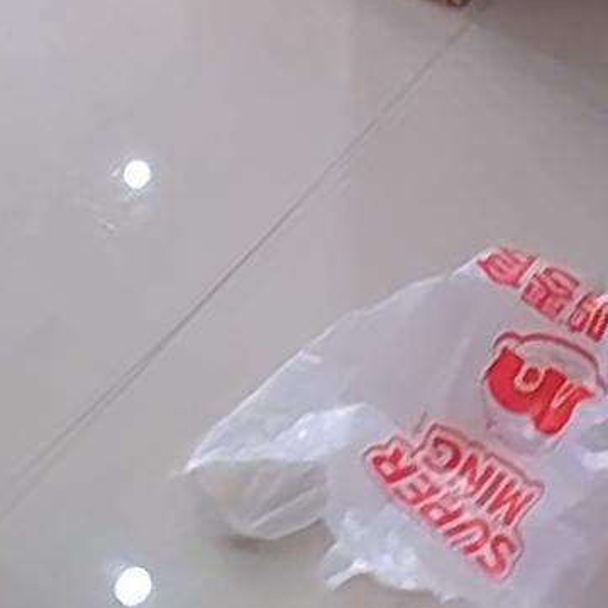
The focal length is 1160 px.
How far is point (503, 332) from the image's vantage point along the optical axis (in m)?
0.90

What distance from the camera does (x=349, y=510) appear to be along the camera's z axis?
91.7 cm

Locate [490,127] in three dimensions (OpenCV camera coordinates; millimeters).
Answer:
(236, -223, 1459)

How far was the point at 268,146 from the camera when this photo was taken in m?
1.32

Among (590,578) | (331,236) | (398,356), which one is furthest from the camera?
(331,236)

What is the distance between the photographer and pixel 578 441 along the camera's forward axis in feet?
2.75

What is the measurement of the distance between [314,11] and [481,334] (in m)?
0.64

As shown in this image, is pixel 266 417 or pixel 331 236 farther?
pixel 331 236

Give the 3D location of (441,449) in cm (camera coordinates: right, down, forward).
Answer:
(11.4, 12.1, 95.4)

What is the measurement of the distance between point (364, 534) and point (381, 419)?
0.410ft

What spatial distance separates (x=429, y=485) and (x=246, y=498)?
151mm

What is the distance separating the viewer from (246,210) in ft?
4.22

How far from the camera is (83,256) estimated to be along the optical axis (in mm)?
1269

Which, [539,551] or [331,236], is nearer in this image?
[539,551]

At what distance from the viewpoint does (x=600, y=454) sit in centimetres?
81.9

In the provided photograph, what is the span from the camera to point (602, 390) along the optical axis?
866 mm

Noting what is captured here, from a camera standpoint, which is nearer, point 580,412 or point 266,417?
point 580,412

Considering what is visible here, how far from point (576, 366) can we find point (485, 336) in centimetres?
7.6

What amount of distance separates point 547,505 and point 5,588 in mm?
451

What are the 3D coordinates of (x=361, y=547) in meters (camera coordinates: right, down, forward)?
(0.044, 0.187, 0.883)

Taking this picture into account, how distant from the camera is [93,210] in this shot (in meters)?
1.27

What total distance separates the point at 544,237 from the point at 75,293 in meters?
0.62

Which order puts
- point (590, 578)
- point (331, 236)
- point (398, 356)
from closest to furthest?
1. point (590, 578)
2. point (398, 356)
3. point (331, 236)
